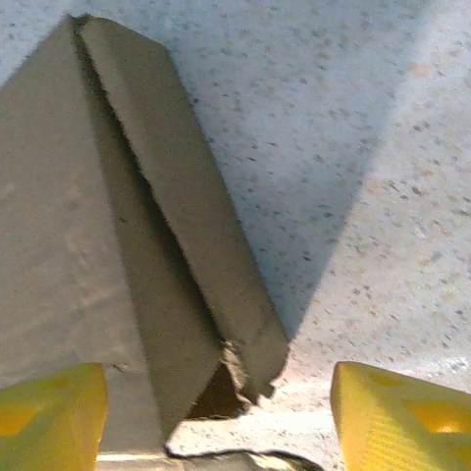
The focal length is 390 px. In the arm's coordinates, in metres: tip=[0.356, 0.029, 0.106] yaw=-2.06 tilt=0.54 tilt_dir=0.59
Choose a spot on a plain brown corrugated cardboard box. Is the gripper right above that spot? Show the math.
Plain brown corrugated cardboard box: at (70, 235)
Where the gripper would land: (315, 275)
Gap right in the picture ~ -0.073 m
Gap up in the picture ~ 0.026 m
Picture right, in the arm's axes = (cos(yaw), sin(yaw)) = (cos(-2.06), sin(-2.06)) = (-0.470, -0.883)
Picture up, in the arm's axes = (-sin(yaw), cos(yaw)) = (0.883, -0.470)
Move = gap right * picture right + gap up * picture up = -0.073 * (-0.470, -0.883) + 0.026 * (0.883, -0.470) = (0.057, 0.052) m
New position = tip + move = (0.356, 0.029) + (0.057, 0.052) = (0.413, 0.081) m
Distance to move = sqrt(0.057**2 + 0.052**2) = 0.077 m
Lined up (within 0.02 m)? 0.077 >= 0.02, so no
